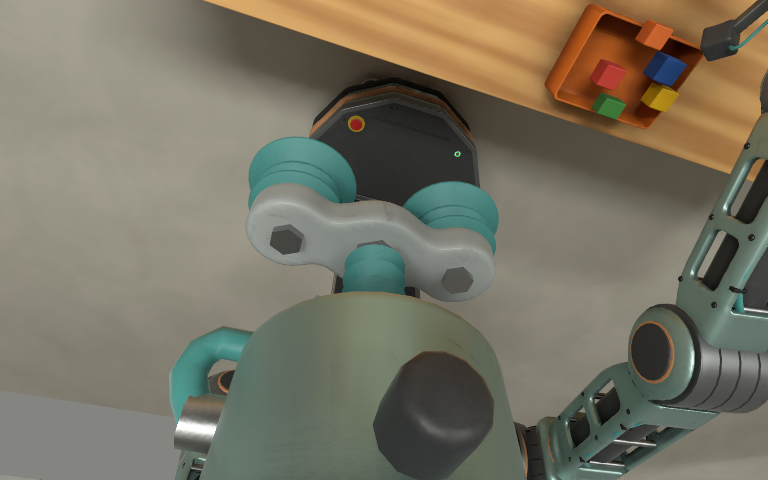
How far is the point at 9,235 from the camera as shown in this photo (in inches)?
69.99

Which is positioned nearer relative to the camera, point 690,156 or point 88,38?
point 690,156

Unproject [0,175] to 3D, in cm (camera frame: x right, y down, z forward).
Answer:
(-145.7, -24.5, 159.1)

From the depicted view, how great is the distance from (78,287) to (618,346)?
2.700 metres

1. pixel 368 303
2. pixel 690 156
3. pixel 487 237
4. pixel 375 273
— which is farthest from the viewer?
pixel 690 156

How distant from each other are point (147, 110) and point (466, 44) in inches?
49.95

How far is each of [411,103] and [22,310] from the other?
87.27 inches

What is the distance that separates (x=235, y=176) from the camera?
1580 mm

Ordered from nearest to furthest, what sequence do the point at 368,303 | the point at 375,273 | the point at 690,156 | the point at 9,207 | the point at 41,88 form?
1. the point at 368,303
2. the point at 375,273
3. the point at 690,156
4. the point at 41,88
5. the point at 9,207

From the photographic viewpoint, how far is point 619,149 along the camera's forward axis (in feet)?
4.887

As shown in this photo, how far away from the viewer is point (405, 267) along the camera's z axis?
116mm

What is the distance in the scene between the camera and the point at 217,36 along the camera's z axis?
50.06 inches

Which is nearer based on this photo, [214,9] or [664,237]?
[214,9]

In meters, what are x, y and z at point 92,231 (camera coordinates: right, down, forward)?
(-1.223, -0.036, 1.758)

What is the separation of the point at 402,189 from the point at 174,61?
824mm

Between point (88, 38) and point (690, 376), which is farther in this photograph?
point (88, 38)

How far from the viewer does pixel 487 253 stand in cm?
11.4

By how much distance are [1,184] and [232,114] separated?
1002 millimetres

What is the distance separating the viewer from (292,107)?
1408 mm

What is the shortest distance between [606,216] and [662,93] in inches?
50.32

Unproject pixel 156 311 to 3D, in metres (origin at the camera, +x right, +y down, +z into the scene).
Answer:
(-1.126, 0.354, 2.073)

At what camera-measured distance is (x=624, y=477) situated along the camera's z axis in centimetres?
322.1

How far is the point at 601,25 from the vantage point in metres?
0.539
